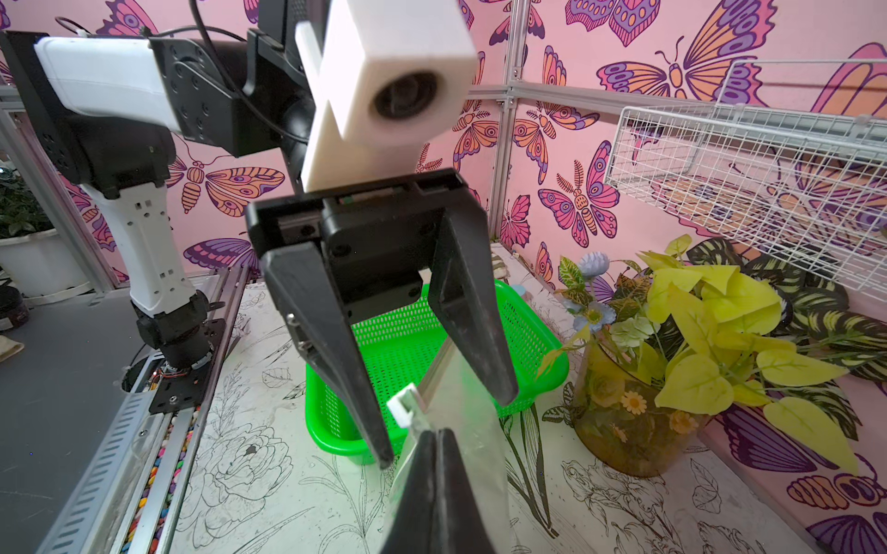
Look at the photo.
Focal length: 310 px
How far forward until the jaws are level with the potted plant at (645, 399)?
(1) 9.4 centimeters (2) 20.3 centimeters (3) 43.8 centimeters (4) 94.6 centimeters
2
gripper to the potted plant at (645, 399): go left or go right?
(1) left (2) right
2
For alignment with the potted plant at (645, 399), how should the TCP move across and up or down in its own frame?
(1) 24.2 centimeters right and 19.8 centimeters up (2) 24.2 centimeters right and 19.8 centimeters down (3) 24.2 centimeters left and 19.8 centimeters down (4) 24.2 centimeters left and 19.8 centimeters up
2
